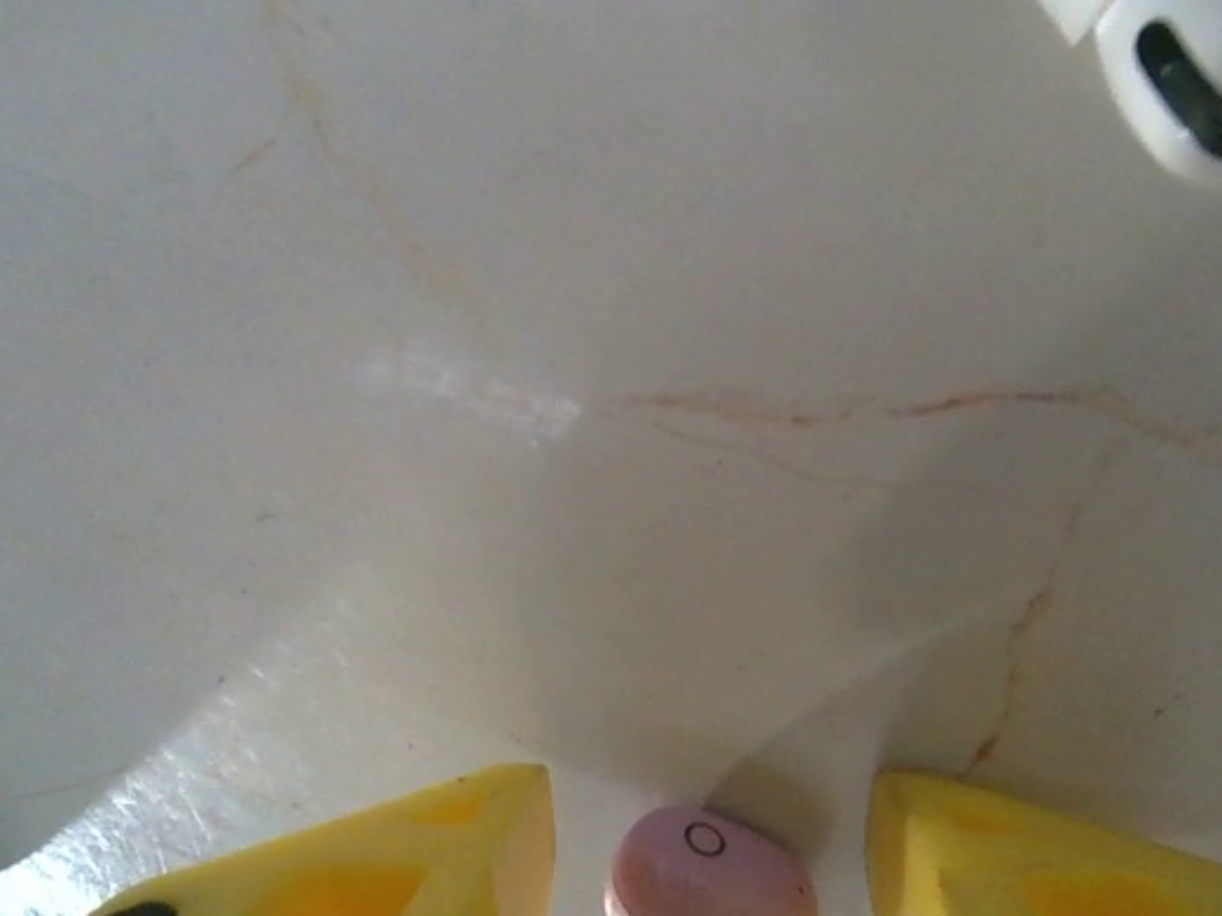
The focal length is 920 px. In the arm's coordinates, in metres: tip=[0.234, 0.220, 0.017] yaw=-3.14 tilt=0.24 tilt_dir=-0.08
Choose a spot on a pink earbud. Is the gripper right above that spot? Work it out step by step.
Pink earbud: at (711, 903)
Going straight down, the gripper lands at: (714, 810)
Error right in the picture ≈ 0.002 m
Error up in the picture ≈ -0.004 m
Picture right, in the arm's axes = (cos(yaw), sin(yaw)) = (cos(-3.14), sin(-3.14)) = (-1.000, -0.002)
Picture up, in the arm's axes = (-sin(yaw), cos(yaw)) = (0.002, -1.000)
Move = error right × picture right + error up × picture up = 0.002 × (-1.000, -0.002) + (-0.004) × (0.002, -1.000) = (-0.002, 0.004) m
Target = tip + move = (0.234, 0.220) + (-0.002, 0.004) = (0.232, 0.224) m
Length of the move = √((-0.002)² + 0.004²) = 0.004 m
Lined up (within 0.02 m)? 0.004 < 0.02, so yes
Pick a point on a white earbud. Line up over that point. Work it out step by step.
White earbud: at (1185, 26)
Going straight down, the gripper lands at: (714, 810)
Error right in the picture ≈ 0.029 m
Error up in the picture ≈ 0.073 m
Picture right, in the arm's axes = (cos(yaw), sin(yaw)) = (cos(-3.14), sin(-3.14)) = (-1.000, -0.002)
Picture up, in the arm's axes = (-sin(yaw), cos(yaw)) = (0.002, -1.000)
Move = error right × picture right + error up × picture up = 0.029 × (-1.000, -0.002) + 0.073 × (0.002, -1.000) = (-0.029, -0.073) m
Target = tip + move = (0.234, 0.220) + (-0.029, -0.073) = (0.205, 0.147) m
Length of the move = √((-0.029)² + (-0.073)²) = 0.079 m
Already lined up (within 0.02 m)? 0.079 ≥ 0.02, so no
